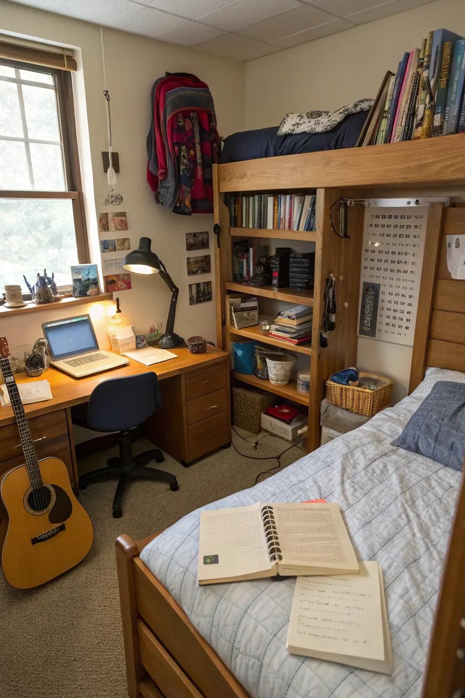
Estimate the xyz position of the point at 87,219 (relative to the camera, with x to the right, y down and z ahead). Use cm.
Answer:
(-90, -81, 276)

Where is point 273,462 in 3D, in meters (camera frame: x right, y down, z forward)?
(0.26, 0.72, 2.85)

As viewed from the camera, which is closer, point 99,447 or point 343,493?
point 343,493

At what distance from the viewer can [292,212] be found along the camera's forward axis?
2605 millimetres

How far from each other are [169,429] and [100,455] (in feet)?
1.71

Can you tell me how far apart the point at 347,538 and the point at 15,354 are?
2033 mm

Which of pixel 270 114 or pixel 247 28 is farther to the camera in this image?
pixel 270 114

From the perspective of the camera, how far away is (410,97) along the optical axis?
1.90 meters

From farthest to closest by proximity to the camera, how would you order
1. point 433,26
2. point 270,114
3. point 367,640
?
point 270,114 > point 433,26 > point 367,640

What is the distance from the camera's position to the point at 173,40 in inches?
106

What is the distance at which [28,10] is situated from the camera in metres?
2.24

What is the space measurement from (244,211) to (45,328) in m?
1.44

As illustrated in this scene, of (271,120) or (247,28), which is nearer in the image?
(247,28)

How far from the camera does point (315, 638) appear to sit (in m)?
1.02

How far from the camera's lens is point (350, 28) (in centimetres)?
253

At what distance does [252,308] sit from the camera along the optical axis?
319 centimetres

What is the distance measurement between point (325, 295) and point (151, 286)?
1.20 metres

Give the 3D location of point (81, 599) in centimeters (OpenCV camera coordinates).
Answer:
(-64, 106, 190)

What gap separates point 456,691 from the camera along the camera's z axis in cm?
60

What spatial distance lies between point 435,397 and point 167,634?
1435 millimetres

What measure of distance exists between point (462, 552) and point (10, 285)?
8.17 feet

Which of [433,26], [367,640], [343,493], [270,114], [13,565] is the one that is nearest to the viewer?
[367,640]

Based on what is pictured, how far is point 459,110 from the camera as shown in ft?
5.78
